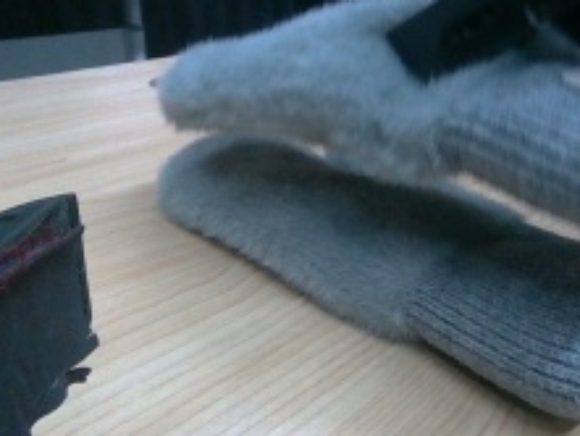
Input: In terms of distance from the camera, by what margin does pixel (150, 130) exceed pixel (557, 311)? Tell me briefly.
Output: 21.8 cm.
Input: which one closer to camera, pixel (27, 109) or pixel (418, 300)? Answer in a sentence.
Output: Pixel (418, 300) is nearer the lens.
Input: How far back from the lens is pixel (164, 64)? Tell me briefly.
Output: Somewhere near 54.5 cm.
